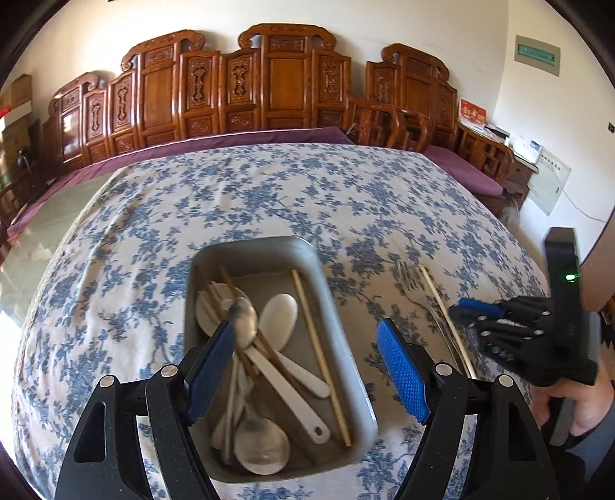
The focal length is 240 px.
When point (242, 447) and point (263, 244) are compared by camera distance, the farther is point (263, 244).
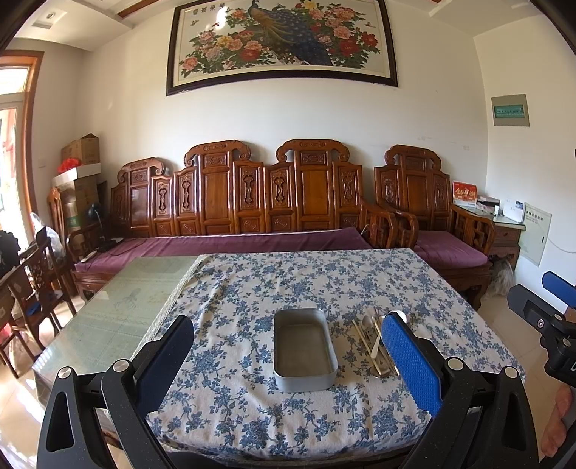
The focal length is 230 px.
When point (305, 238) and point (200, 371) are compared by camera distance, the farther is point (305, 238).
